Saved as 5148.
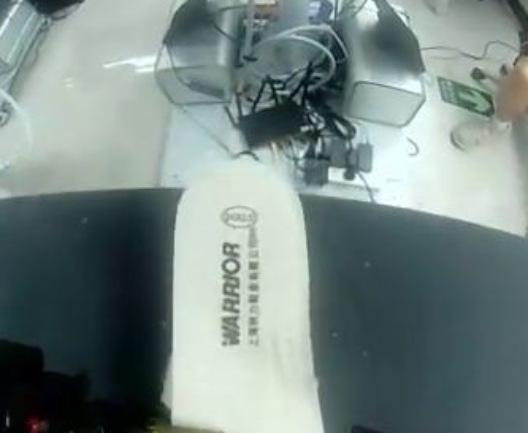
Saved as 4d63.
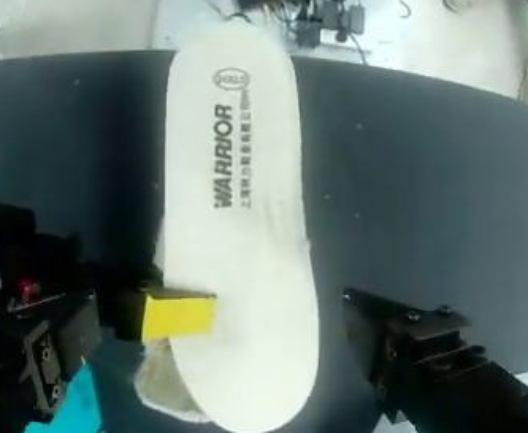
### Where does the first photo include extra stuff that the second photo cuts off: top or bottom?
Top.

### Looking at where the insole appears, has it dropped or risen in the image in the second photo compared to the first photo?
Risen.

